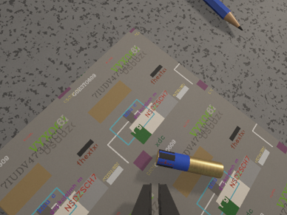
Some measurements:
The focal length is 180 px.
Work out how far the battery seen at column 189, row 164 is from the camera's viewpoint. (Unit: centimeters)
Close to 11.8 centimeters.
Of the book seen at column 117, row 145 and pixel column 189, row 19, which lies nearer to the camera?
The book seen at column 117, row 145, by the look of it.
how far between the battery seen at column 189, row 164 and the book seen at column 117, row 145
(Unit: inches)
I'd say 1.9 inches.
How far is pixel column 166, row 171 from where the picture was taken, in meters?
It's 0.126 meters away.
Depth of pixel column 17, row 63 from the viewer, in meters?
Its depth is about 0.158 meters.
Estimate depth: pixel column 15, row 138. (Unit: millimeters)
Estimated at 125 millimeters.
